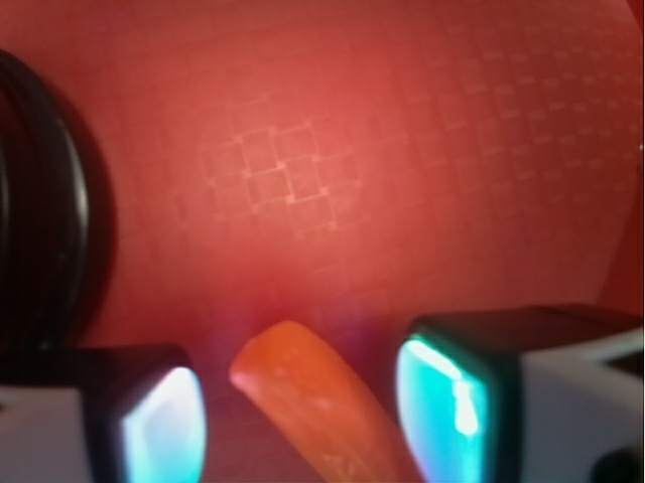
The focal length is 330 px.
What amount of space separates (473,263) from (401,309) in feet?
0.073

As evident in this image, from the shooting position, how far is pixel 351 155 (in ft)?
0.262

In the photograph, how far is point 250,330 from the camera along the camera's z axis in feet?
0.251

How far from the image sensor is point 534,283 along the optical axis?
85 millimetres

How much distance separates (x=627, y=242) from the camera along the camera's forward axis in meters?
0.086

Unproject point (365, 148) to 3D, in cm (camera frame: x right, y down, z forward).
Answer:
(1.4, -2.4, 8.0)

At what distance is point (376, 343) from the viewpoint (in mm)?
80

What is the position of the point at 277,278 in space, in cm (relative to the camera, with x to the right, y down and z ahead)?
(-0.7, 0.7, 7.7)

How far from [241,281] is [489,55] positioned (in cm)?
8.8

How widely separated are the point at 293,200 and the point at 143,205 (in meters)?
0.034

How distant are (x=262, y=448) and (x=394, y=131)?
0.083 m

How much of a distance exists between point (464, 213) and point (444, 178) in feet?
0.033

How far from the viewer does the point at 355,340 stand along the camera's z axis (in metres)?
0.079

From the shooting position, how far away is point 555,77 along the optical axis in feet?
0.286

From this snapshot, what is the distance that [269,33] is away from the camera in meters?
0.078

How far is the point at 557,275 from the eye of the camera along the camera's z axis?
8.6 centimetres

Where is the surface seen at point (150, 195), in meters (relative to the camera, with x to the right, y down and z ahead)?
(-0.035, -0.012, 0.075)

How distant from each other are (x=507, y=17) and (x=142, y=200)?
4.28 inches
